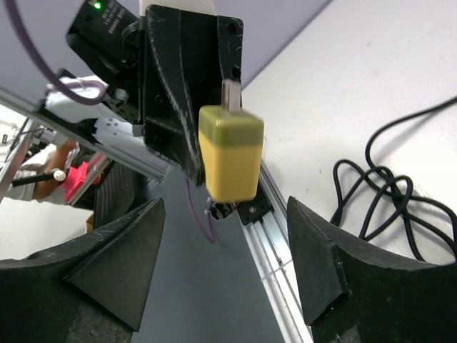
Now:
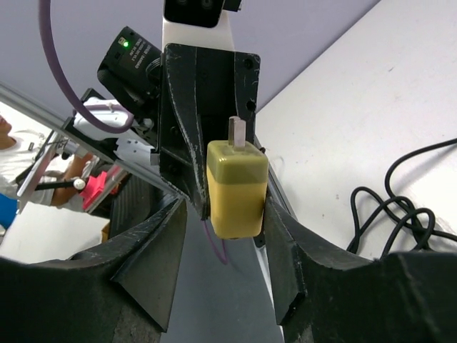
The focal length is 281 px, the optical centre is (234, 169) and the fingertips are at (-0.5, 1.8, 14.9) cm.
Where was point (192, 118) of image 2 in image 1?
[179, 84]
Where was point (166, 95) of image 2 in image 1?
[149, 61]
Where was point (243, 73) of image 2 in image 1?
[226, 39]
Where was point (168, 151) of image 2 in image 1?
[155, 120]
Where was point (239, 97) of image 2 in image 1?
[224, 63]
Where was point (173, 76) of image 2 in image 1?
[158, 41]
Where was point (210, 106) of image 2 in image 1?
[194, 74]
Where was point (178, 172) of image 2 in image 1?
[165, 143]
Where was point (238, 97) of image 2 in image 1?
[223, 63]
